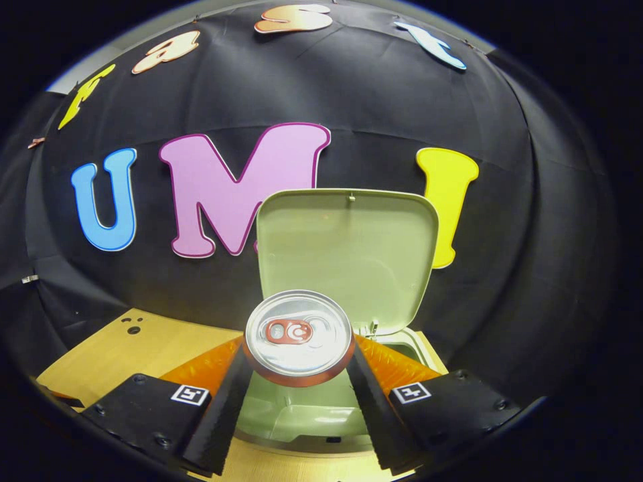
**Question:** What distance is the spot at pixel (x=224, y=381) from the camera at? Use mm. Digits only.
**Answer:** 71

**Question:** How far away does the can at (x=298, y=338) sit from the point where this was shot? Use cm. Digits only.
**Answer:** 9.5

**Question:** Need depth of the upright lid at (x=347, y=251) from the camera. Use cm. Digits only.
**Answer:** 22.3

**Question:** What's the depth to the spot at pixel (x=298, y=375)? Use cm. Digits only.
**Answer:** 8.5

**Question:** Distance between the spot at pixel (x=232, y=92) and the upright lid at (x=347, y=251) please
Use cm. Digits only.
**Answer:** 40.7

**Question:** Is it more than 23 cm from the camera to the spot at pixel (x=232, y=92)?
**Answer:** yep

